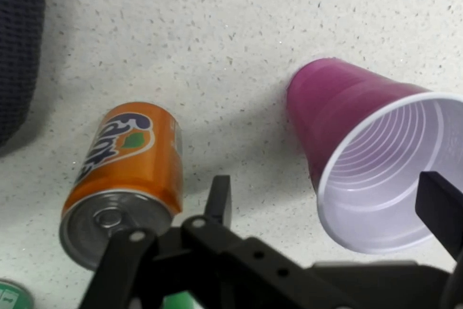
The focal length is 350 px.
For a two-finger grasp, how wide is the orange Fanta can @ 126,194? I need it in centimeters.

I'd put it at 5.6 centimeters.

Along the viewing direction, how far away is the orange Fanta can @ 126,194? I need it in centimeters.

I'd say 15.8 centimeters.

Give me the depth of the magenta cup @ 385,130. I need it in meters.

Depth: 0.233 meters.

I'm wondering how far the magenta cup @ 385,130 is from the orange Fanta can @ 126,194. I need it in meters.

Roughly 0.167 meters.

